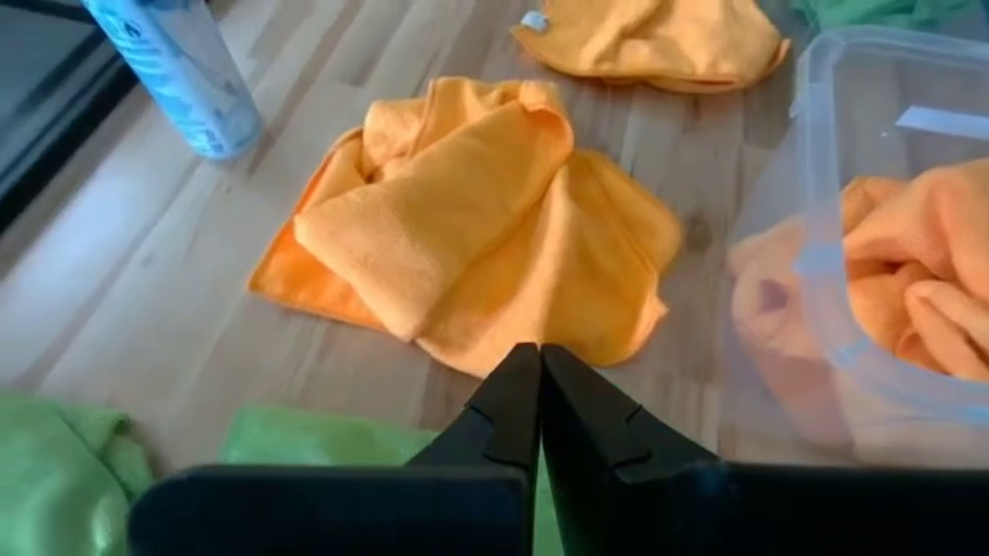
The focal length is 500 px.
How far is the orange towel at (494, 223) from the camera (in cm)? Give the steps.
Actual span: about 24.9 cm
Edges: (323, 160), (659, 285)
Apparent span = sqrt((659 - 323)^2 + (285 - 160)^2) = 358 px
Depth = focal length * actual span / apparent span = 500 * 24.9 / 358 = 34.8 cm
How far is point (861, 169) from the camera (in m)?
0.287
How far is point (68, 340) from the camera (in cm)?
31.5
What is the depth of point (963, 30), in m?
0.424
